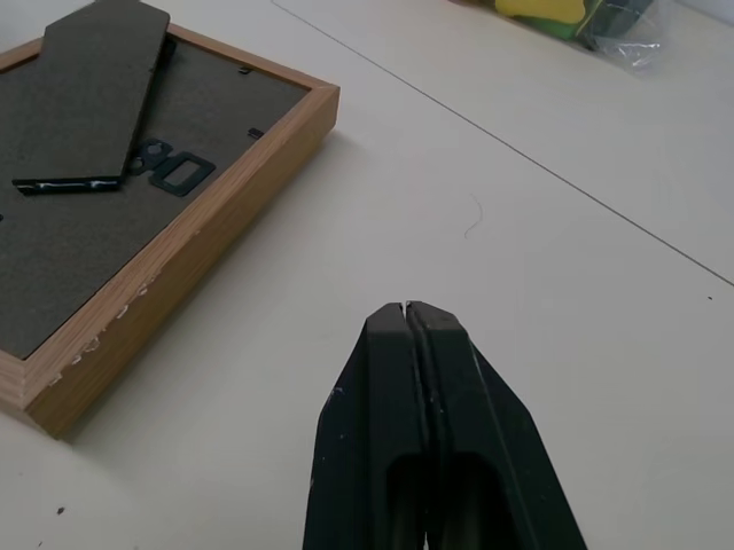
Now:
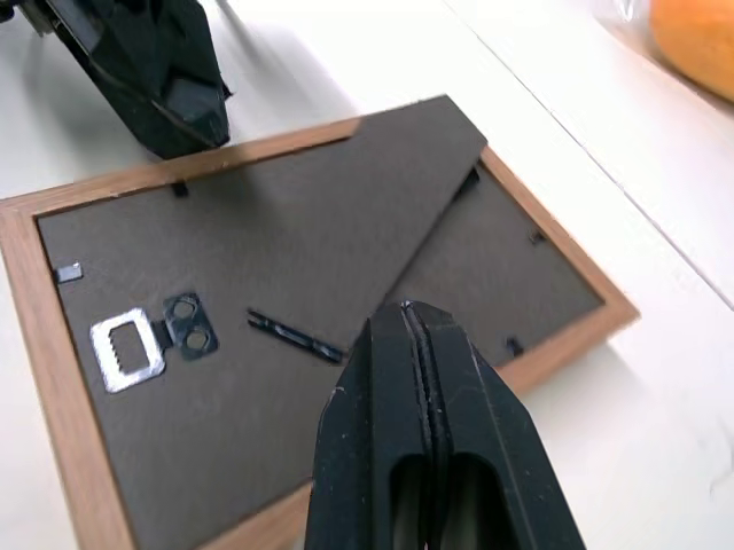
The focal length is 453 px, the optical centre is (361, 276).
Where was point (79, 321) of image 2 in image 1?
out of view
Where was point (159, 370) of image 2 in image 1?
out of view
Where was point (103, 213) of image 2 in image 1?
out of view
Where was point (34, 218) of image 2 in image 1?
out of view
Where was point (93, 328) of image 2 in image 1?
out of view
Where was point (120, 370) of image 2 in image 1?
out of view
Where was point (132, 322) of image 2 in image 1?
out of view
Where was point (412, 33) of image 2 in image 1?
out of view
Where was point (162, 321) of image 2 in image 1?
out of view
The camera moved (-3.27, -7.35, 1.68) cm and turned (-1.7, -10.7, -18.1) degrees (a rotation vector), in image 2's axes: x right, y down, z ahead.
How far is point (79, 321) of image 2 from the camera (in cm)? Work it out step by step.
Same point in image 1: out of view, so can't triangulate
Depth ≈ 11.6 cm
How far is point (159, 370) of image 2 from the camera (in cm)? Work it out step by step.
Same point in image 1: out of view, so can't triangulate
Depth ≈ 10.8 cm
